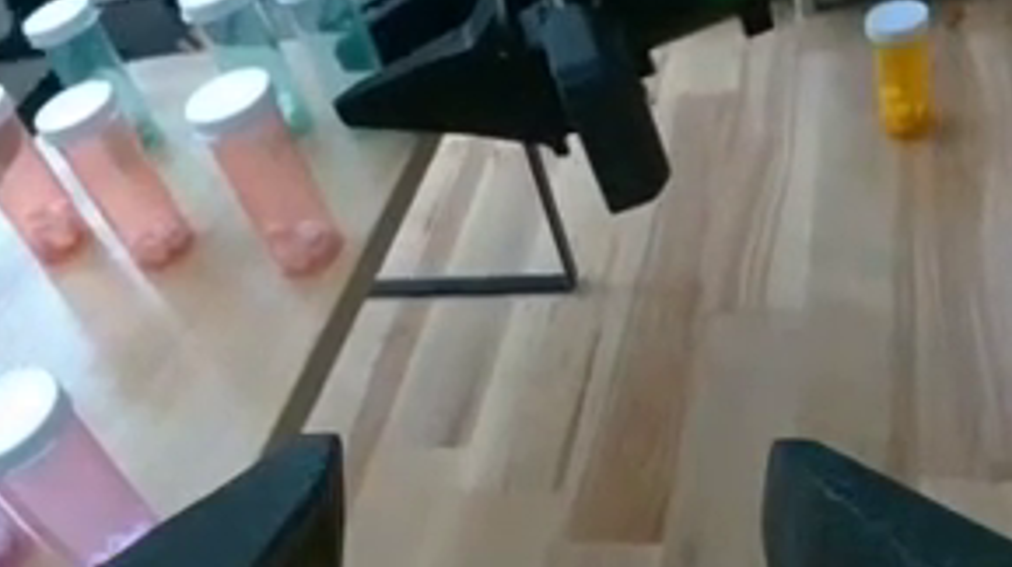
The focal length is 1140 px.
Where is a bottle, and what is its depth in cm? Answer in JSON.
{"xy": [236, 106], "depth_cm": 31.4}
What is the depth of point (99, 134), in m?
0.343
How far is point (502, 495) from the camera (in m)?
0.453
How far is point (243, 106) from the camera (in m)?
0.314
